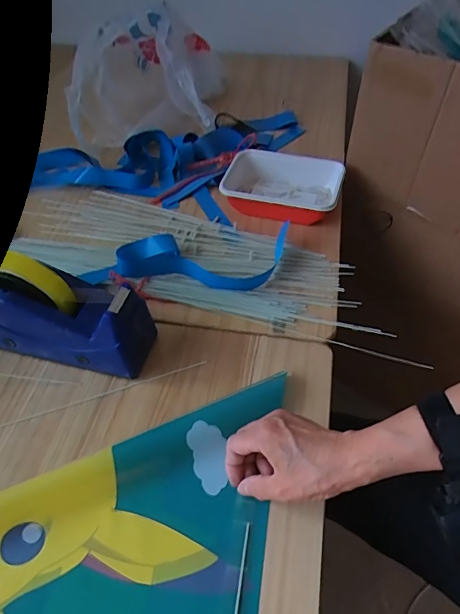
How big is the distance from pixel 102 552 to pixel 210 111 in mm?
704

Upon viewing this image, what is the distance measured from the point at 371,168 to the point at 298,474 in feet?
1.62

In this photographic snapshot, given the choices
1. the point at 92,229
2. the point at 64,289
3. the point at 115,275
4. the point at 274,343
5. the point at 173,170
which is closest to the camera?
the point at 64,289

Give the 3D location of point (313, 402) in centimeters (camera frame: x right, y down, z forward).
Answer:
(8.8, 10.2, 43.7)

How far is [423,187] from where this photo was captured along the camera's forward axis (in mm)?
642

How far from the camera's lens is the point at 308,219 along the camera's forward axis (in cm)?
60.4

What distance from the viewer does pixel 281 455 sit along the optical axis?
331 mm

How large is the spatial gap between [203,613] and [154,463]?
12.9cm

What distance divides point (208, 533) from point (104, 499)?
10.1cm

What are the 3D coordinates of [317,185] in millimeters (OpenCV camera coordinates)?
(136, -188, 666)

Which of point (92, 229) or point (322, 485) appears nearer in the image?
point (322, 485)

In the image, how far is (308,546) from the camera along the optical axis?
0.35 m

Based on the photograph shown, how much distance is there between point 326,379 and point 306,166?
357mm

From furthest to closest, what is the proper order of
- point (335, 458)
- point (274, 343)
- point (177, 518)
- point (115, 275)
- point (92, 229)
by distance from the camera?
point (92, 229) > point (115, 275) > point (274, 343) > point (177, 518) > point (335, 458)

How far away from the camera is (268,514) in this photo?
36.4 centimetres

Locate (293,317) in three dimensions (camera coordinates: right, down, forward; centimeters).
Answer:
(7.7, 1.3, 50.1)

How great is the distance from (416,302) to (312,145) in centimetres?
34.0

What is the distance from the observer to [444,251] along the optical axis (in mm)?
622

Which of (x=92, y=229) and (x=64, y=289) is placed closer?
(x=64, y=289)

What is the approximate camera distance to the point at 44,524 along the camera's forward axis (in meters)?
0.37

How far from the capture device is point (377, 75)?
0.55 metres

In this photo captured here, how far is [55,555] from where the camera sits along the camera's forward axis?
1.164 feet

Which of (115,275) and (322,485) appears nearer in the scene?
(322,485)
